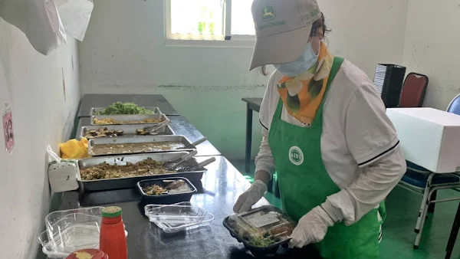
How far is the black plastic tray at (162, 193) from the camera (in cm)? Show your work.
Edges: (140, 193), (196, 188)
Actual span parallel to the image plane ≈ 20.9 cm
Apparent span = √((196 - 140)² + (193 - 188)²) = 56 px
Focal length ≈ 380 px
Depth = focal length · actual span / apparent span = 380 · 20.9 / 56 = 141.8 cm
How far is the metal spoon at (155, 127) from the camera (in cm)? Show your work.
Edges: (144, 131), (170, 121)
Actual span parallel to the image plane ≈ 17.3 cm
Apparent span = √((170 - 144)² + (131 - 121)²) = 28 px
Depth = focal length · actual span / apparent span = 380 · 17.3 / 28 = 234.8 cm
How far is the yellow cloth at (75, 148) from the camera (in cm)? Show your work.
Edges: (59, 147), (88, 147)
Actual span parallel to the image plane ≈ 13.8 cm
Apparent span = 88 - 59 = 29 px
Depth = focal length · actual span / apparent span = 380 · 13.8 / 29 = 180.8 cm
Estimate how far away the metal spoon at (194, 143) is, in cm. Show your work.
Edges: (184, 148), (206, 137)
Actual span parallel to the image plane ≈ 13.4 cm
Apparent span = √((206 - 184)² + (148 - 137)²) = 25 px
Depth = focal length · actual span / apparent span = 380 · 13.4 / 25 = 203.7 cm
